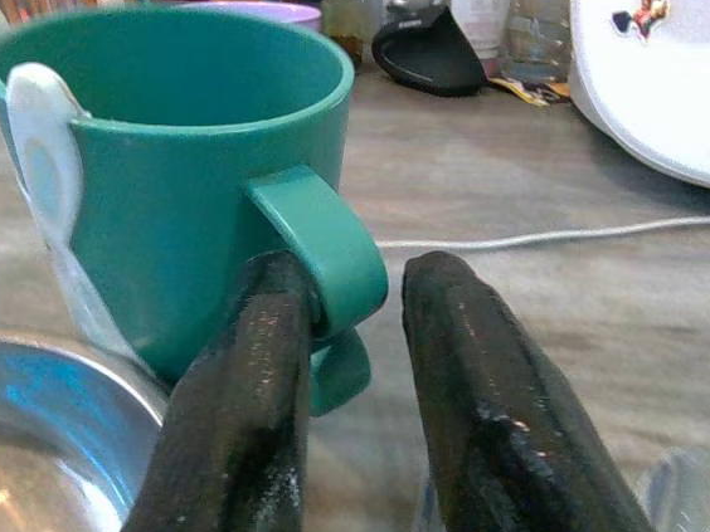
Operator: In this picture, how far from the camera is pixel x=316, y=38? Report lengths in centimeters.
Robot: 15.0 centimeters
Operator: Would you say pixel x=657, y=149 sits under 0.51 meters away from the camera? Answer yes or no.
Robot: yes
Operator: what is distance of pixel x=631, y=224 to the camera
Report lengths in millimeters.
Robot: 267 millimeters
